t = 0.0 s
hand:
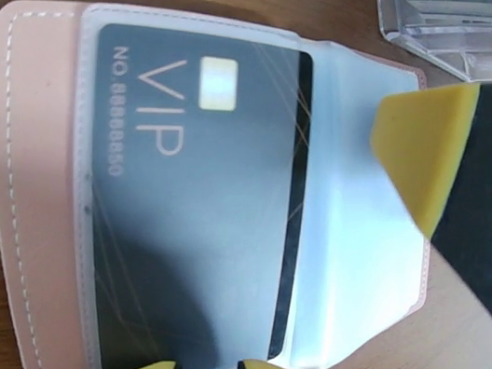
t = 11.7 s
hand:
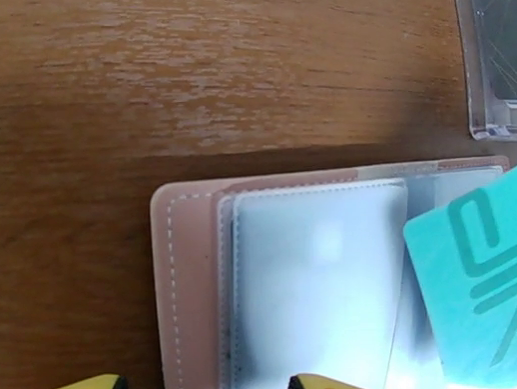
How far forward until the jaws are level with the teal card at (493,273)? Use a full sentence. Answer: The fingertips would draw level with the teal card at (493,273) after a forward move of 0.5 inches.
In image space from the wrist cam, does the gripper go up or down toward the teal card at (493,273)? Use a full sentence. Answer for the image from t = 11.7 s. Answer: To line up on the teal card at (493,273), the camera view shows the gripper should go up.
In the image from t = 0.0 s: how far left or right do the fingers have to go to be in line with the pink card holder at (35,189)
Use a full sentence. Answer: The left-right offset of the pink card holder at (35,189) with respect to the end effector is 1.5 inches left.
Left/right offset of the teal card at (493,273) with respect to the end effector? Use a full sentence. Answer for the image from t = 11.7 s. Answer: The side offset from the fingertips to the teal card at (493,273) works out to 2.9 inches right.
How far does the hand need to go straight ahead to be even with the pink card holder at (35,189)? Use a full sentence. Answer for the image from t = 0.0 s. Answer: The approach depth from the fingertips to the pink card holder at (35,189) is about 0.2 inches.
